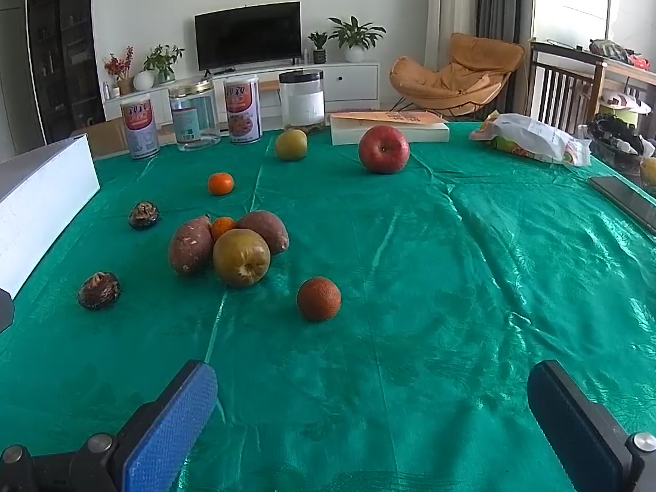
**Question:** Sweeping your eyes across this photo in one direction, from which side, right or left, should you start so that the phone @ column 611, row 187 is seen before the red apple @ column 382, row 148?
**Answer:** right

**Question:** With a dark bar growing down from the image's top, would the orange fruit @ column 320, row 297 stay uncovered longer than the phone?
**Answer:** yes

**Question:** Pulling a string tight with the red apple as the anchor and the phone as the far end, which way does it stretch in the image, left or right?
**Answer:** right

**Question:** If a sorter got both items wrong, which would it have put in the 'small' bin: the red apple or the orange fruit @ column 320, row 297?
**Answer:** the red apple

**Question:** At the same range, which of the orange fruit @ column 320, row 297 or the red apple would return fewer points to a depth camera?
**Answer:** the orange fruit

